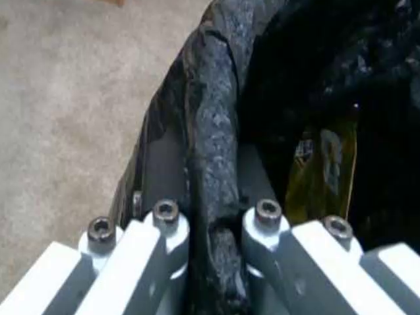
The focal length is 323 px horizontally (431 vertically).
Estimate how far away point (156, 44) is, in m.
0.932
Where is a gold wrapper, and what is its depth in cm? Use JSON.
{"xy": [322, 163], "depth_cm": 21.7}
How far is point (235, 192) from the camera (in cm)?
9.4
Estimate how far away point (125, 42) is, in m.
0.902
